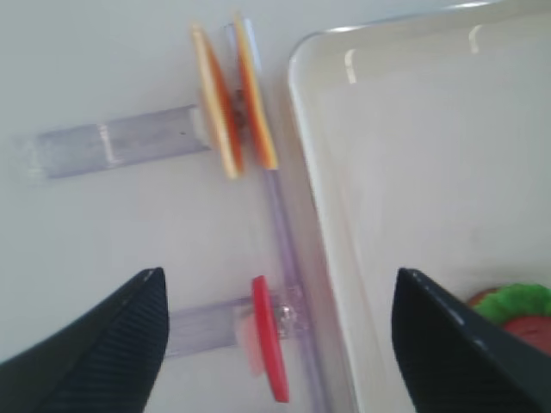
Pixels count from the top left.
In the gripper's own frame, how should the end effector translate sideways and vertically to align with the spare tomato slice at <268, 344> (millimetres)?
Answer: 5 mm to the left / 101 mm down
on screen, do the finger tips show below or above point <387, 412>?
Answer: above
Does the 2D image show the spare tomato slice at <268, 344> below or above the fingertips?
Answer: below
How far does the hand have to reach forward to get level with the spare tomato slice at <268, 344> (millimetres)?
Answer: 89 mm
